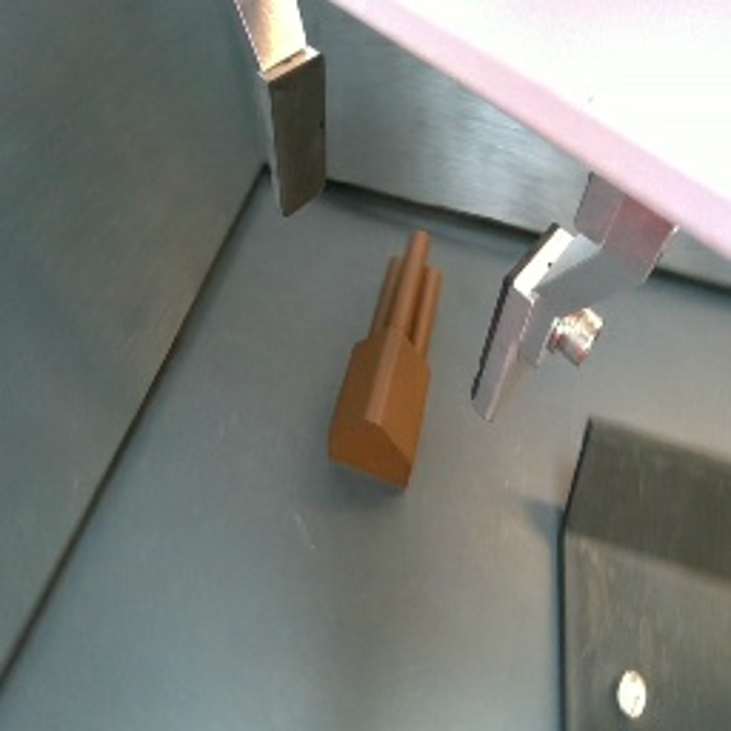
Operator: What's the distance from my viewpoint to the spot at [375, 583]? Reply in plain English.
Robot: Approximately 192 millimeters.
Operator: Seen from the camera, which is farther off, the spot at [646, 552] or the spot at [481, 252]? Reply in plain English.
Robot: The spot at [481, 252] is further away.
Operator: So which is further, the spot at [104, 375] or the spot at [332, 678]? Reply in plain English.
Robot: The spot at [104, 375] lies farther out.
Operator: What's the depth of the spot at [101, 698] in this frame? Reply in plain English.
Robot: Estimated at 169 millimeters.
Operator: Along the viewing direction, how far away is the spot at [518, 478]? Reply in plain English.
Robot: It's about 218 millimeters away.
